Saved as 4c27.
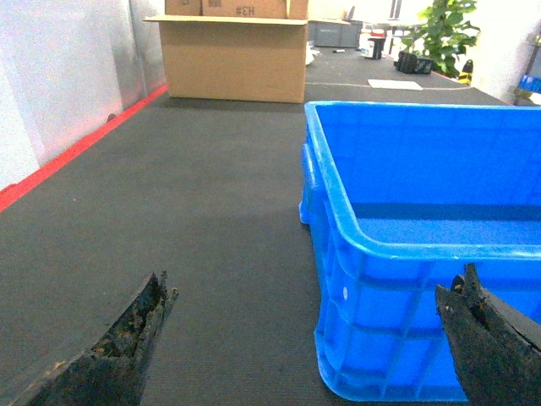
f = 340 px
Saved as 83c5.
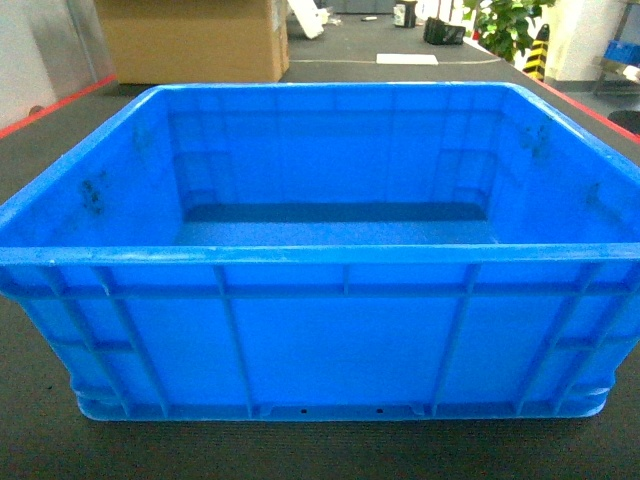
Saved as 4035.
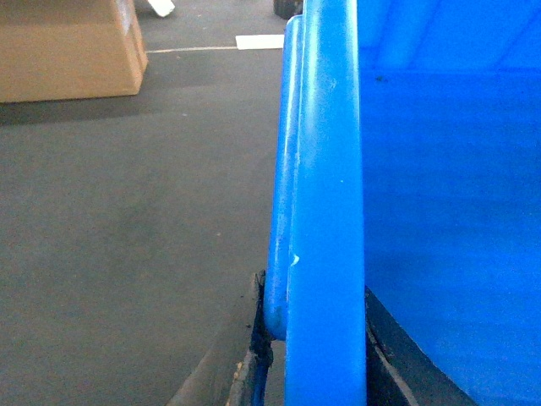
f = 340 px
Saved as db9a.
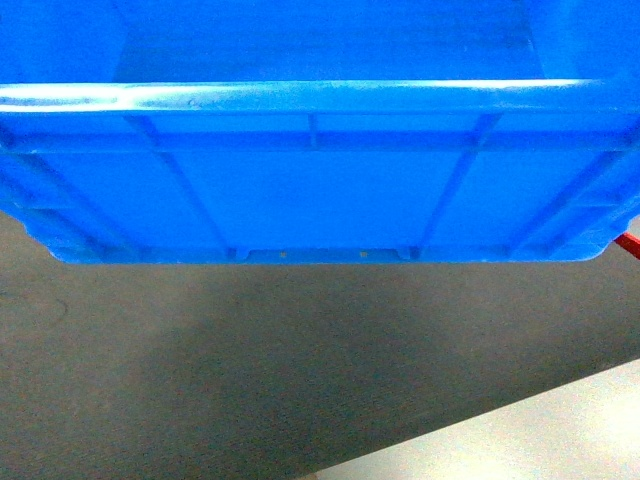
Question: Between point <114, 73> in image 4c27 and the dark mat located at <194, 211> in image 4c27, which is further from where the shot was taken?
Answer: Point <114, 73> in image 4c27.

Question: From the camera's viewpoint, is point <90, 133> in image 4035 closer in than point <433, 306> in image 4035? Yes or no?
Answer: No.

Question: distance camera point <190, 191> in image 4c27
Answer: 0.603 m.

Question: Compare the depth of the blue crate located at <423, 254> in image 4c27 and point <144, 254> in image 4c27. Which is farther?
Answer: Point <144, 254> in image 4c27.

